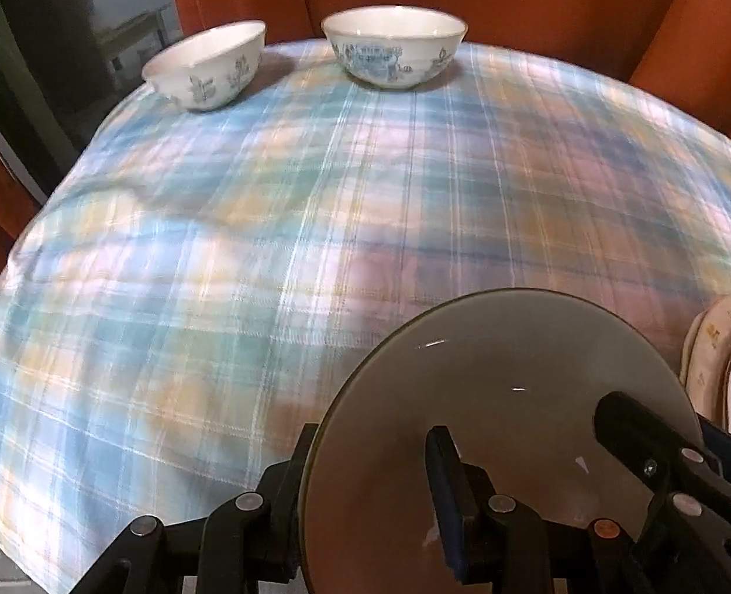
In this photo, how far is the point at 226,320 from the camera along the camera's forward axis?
0.178 meters

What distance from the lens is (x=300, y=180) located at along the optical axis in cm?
23.0

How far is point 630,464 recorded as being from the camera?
86 mm

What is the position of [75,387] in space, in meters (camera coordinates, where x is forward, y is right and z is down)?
(0.161, -0.177, 0.048)

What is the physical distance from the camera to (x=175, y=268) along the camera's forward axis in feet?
0.647

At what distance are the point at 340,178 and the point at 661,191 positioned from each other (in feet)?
0.913

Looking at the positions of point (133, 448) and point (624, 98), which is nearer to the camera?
point (133, 448)

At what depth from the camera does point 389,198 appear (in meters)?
0.217

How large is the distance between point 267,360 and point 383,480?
0.306 ft

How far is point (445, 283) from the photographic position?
0.185 meters

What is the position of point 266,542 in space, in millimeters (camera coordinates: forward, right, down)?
(61, -21, 51)

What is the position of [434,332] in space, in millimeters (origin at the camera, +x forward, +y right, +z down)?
(95, 18, 9)

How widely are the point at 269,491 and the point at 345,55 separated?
0.304m

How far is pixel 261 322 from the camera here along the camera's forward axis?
0.176 metres

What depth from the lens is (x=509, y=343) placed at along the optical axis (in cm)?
10.1

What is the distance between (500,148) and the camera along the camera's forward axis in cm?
24.6

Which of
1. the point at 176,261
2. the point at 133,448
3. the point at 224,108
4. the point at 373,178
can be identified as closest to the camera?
the point at 133,448

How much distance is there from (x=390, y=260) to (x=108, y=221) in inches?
8.78

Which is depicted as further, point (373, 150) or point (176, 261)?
point (373, 150)

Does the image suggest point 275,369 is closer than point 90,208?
Yes

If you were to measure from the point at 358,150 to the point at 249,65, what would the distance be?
14.6 centimetres

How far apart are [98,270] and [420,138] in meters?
0.252

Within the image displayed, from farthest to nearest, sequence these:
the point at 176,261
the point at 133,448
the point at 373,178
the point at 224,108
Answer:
the point at 224,108
the point at 373,178
the point at 176,261
the point at 133,448
